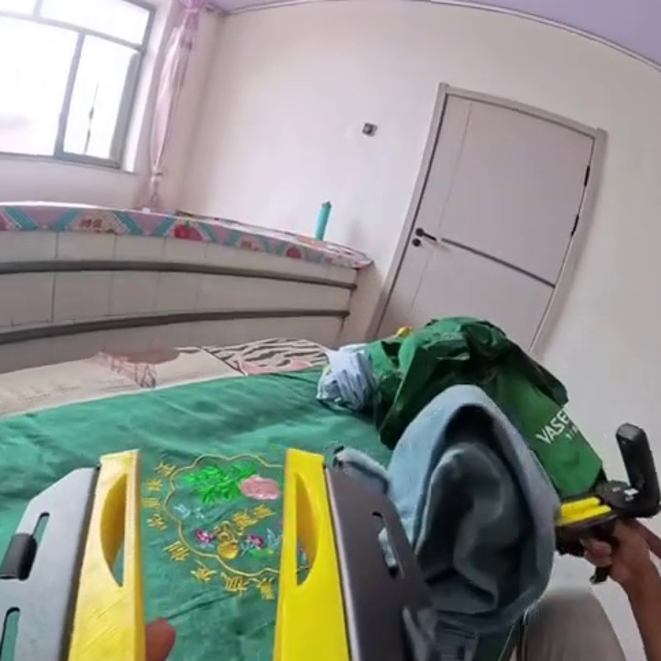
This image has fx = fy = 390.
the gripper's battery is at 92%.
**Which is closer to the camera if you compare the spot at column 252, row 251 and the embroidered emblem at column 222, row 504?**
The embroidered emblem at column 222, row 504 is nearer the lens.

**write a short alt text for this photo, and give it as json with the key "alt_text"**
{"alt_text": "a gripper's view of a bedroom with fabric items piled up and a door in the background"}

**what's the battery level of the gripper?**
92%

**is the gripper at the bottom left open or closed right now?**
it's open

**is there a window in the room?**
yes, there's a window at the top left.

